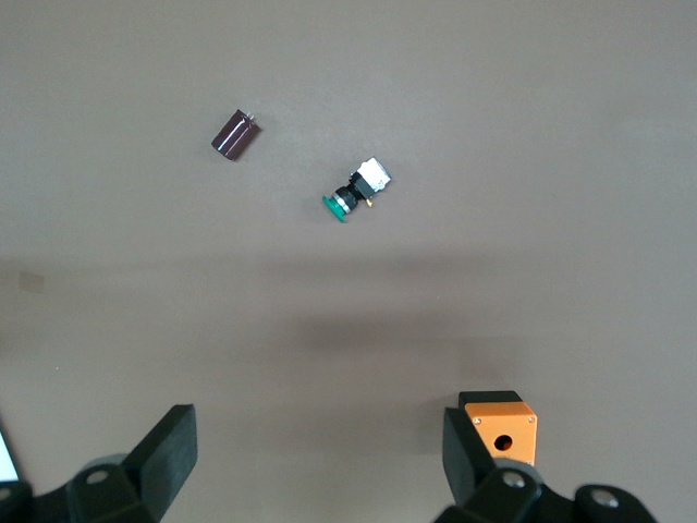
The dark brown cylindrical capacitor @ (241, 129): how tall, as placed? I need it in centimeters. I'd say 2.4 centimeters.
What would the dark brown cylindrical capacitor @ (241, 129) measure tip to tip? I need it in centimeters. Around 5.4 centimeters, longest side.
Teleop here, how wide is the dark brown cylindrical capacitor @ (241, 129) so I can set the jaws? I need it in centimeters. Just about 3.1 centimeters.
